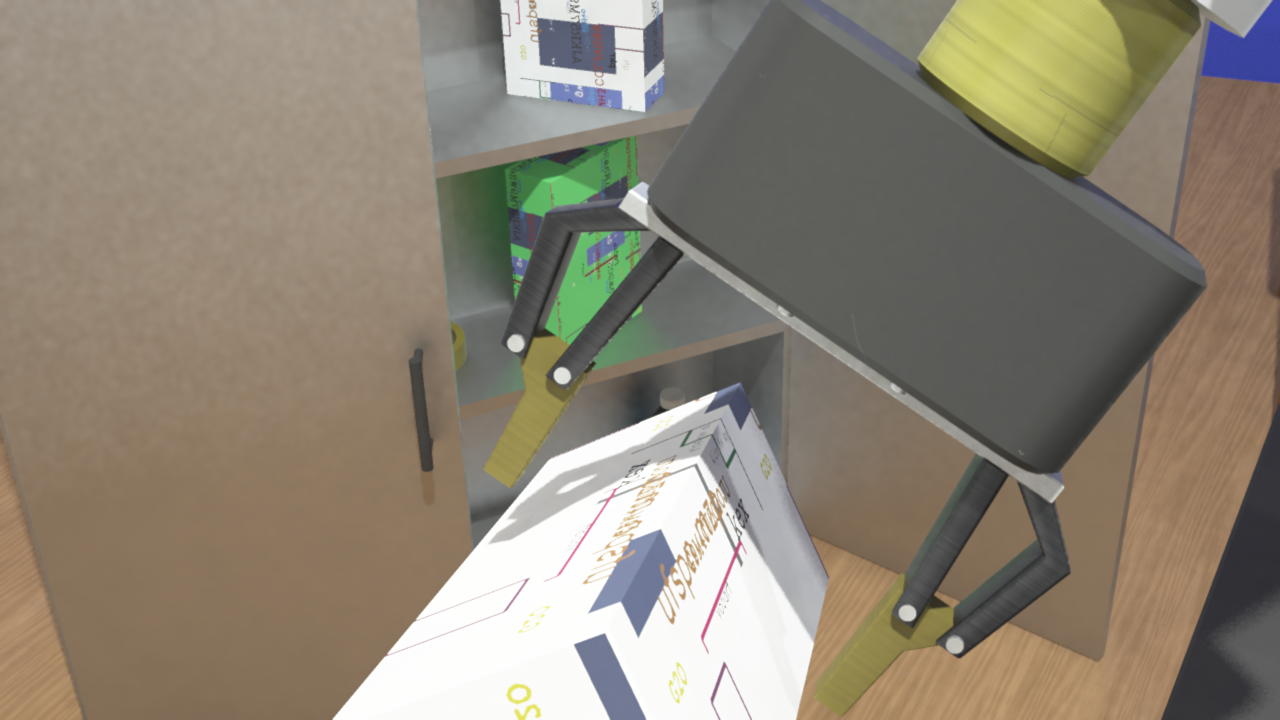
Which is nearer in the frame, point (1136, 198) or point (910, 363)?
point (910, 363)

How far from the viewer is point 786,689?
44.3 centimetres

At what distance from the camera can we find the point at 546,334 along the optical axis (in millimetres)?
435

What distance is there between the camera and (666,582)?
38.5cm

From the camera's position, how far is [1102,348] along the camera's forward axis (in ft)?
1.251

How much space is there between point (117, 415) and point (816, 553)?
1052mm

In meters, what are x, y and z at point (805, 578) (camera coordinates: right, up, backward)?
(0.053, -0.069, -0.510)

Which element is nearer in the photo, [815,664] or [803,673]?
[803,673]

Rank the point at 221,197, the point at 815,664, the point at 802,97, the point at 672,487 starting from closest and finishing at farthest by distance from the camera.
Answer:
the point at 802,97 < the point at 672,487 < the point at 221,197 < the point at 815,664

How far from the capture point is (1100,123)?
14.70 inches

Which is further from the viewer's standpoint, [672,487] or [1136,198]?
[1136,198]

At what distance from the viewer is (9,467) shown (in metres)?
2.111

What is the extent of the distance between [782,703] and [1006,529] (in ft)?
4.455

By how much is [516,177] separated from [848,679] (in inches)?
49.06

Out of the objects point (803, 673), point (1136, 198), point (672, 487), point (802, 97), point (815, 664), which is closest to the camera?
point (802, 97)

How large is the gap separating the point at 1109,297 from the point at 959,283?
35 mm

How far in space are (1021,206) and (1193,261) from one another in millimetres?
48

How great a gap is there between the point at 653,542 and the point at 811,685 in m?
1.382

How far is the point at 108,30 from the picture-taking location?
4.123 feet

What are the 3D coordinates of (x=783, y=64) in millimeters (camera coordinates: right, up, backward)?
(34, 70, -380)

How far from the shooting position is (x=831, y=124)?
38.1 centimetres

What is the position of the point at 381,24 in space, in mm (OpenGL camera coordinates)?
(-204, 264, -1262)

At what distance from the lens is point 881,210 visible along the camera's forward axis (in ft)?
1.257
